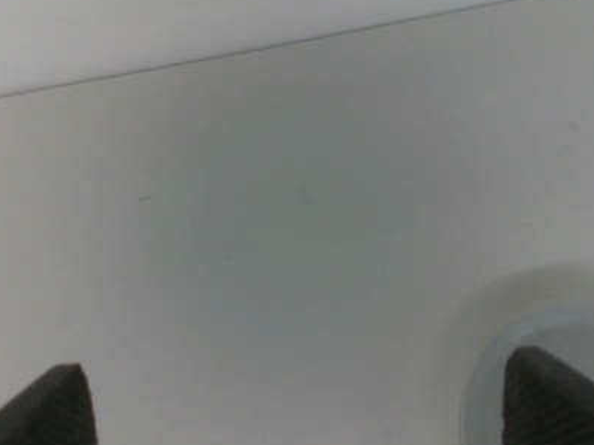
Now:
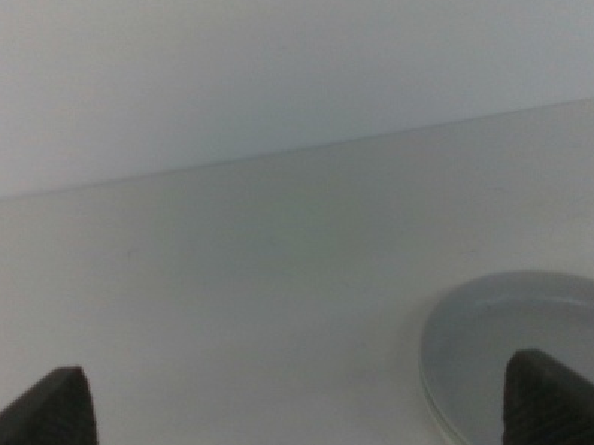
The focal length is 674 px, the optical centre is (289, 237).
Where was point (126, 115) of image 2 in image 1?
[110, 20]
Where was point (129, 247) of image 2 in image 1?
[125, 202]
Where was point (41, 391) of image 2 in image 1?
on the gripper
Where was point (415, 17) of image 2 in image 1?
out of view
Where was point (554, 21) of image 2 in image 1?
out of view
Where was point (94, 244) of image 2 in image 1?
[85, 195]
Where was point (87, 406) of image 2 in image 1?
on the gripper
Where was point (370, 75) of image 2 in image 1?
out of view
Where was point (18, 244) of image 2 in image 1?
out of view
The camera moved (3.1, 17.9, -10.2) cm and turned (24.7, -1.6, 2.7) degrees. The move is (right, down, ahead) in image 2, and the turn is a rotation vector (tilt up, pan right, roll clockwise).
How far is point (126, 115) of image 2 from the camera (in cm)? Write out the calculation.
Match in image 1: (110, 20)
Lens distortion: small
With the camera's turn undone = (110, 20) rotated by (-24.7, 1.6, -2.7) degrees = (134, 326)
Disparity in y = 326 - 115 = 211 px
Pixels from centre = 326 - 237 = 89 px
Depth = (focal length * move down - pixels from centre * move ahead) / disparity = (674 * 17.9 - 89 * (-10.2)) / 211 = (12064.6 - (-907.8)) / 211 = 12972.4 / 211 = 61.5 cm
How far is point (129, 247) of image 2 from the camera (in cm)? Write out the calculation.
Match in image 1: (125, 202)
Lens distortion: small
With the camera's turn undone = (125, 202) rotated by (-24.7, 1.6, -2.7) degrees = (139, 513)
Disparity in y = 513 - 247 = 266 px
Pixels from centre = 513 - 237 = 276 px
Depth = (focal length * move down - pixels from centre * move ahead) / disparity = (674 * 17.9 - 276 * (-10.2)) / 266 = (12064.6 - (-2815.2)) / 266 = 14879.8 / 266 = 55.9 cm
